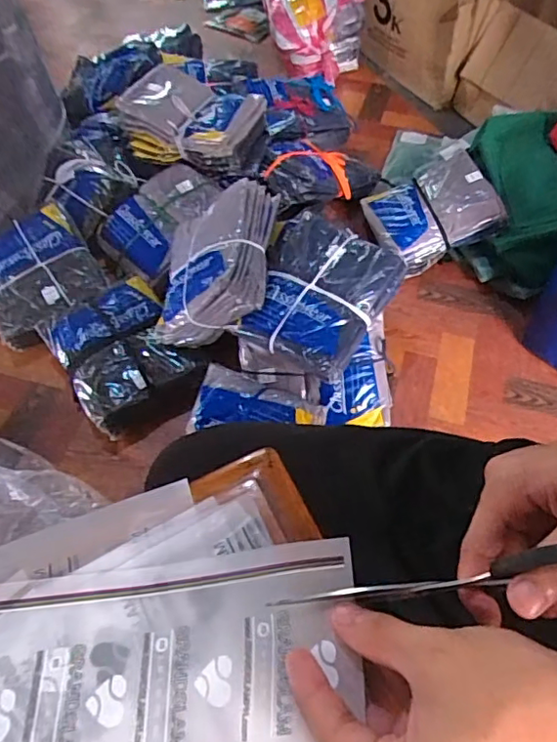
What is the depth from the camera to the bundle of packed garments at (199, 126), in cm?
129.5
